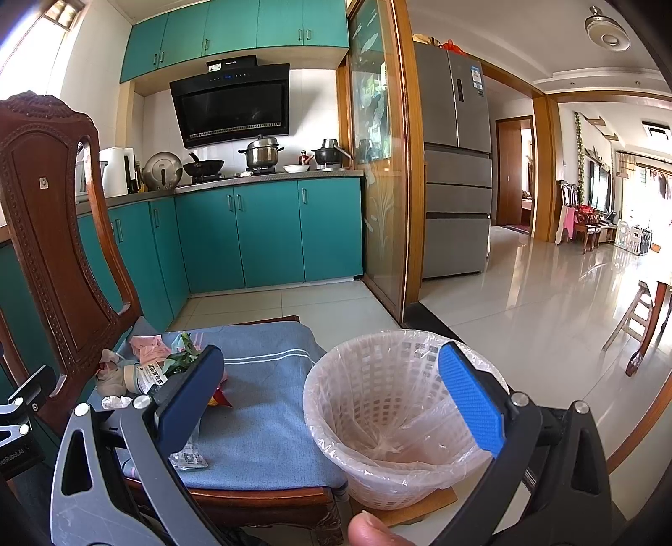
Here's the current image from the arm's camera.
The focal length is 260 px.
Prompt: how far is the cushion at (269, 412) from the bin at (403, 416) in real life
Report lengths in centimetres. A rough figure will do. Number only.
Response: 23

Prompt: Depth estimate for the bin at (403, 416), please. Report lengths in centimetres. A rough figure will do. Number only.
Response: 39

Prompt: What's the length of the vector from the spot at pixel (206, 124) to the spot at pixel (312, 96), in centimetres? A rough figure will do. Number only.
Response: 94

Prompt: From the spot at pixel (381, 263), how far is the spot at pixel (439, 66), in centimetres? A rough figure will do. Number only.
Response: 155

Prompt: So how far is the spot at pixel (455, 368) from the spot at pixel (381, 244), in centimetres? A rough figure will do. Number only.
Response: 147

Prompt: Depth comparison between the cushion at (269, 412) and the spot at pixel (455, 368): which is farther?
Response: cushion at (269, 412)

